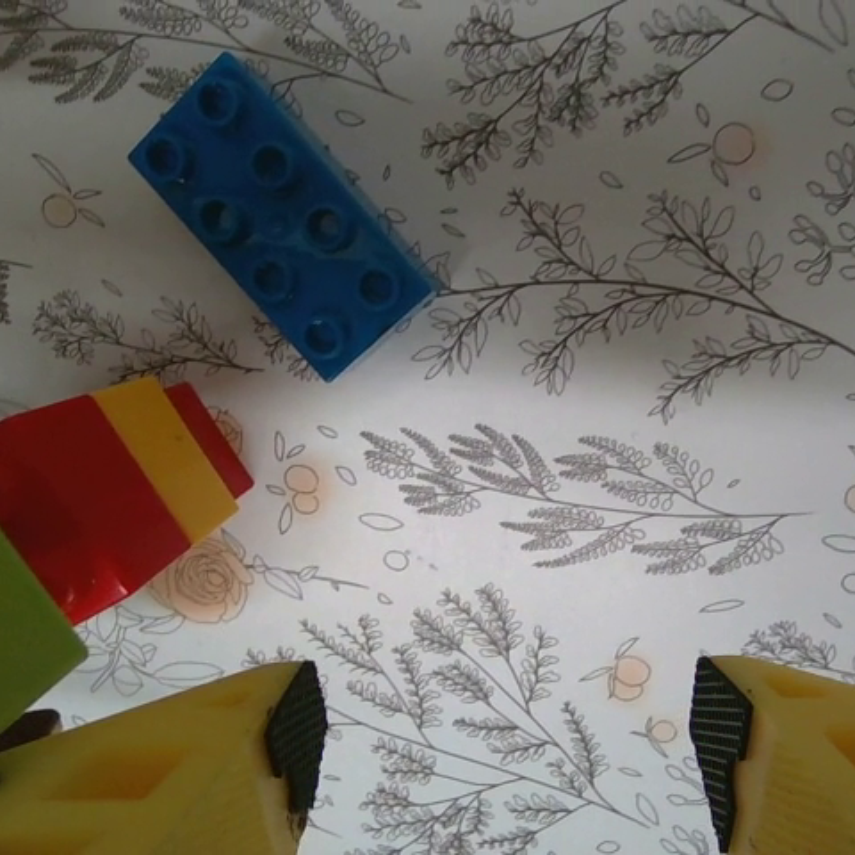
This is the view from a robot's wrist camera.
<question>fingertips to the small blue brick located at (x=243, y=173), full move in tool frame pls</question>
<answer>left by 2.1 inches; up by 2.3 inches; forward by 3.3 inches</answer>
